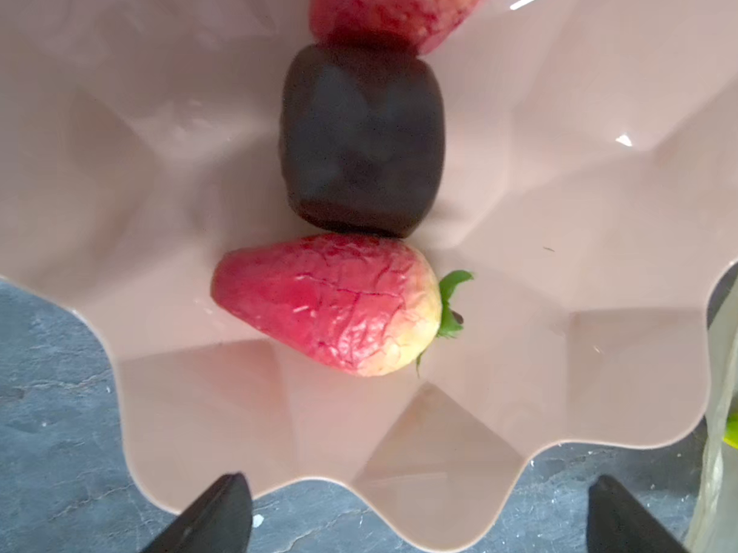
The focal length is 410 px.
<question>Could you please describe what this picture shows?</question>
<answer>A pale pink, wavy-edged dish on a blue-grey surface holds a wrinkled strawberry-like fruit, a dark brown rounded block and part of another red item, with dark gripper tips at the bottom edge.</answer>
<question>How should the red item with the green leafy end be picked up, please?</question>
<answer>Gently, with a light grip.</answer>
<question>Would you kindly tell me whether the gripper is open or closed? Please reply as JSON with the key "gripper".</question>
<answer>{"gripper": "open"}</answer>
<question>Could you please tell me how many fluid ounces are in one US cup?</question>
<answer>8 US fluid ounces.</answer>
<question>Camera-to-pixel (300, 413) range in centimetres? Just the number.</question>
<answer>15.8</answer>
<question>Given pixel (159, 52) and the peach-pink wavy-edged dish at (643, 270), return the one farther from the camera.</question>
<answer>peach-pink wavy-edged dish at (643, 270)</answer>
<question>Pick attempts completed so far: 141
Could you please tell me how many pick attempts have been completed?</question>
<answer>So far, 141 pick attempts have been completed.</answer>
